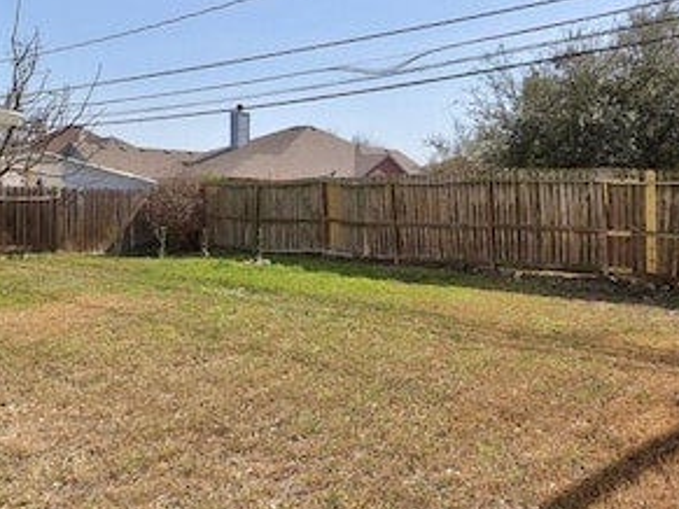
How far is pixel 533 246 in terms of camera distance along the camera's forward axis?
10931 millimetres

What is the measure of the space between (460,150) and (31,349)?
13.8 m

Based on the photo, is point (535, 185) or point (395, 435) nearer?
point (395, 435)

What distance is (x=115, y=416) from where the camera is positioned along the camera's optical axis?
5.00m

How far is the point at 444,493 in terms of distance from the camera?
3.50 m

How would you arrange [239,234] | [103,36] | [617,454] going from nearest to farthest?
[617,454], [239,234], [103,36]

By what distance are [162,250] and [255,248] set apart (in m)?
2.10

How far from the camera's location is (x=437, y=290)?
996 cm

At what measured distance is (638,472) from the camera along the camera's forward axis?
3.55 meters

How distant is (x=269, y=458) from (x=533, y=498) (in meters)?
1.51

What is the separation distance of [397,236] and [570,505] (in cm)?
1005

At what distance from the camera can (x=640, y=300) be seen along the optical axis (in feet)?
28.8

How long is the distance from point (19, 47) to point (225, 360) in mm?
12214

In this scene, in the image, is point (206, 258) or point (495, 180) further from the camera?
point (206, 258)

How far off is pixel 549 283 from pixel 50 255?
11437 millimetres

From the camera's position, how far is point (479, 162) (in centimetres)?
1670

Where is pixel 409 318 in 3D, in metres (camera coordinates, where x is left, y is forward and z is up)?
(-0.83, 7.94, -0.71)

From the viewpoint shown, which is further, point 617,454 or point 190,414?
point 190,414

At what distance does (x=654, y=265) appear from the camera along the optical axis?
9.30 m

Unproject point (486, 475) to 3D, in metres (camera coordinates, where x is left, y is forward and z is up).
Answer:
(-0.78, 3.66, -1.14)

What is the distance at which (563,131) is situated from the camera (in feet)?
46.4

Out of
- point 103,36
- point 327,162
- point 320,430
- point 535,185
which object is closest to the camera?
point 320,430

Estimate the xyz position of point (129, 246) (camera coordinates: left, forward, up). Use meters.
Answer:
(4.82, 17.89, 0.26)
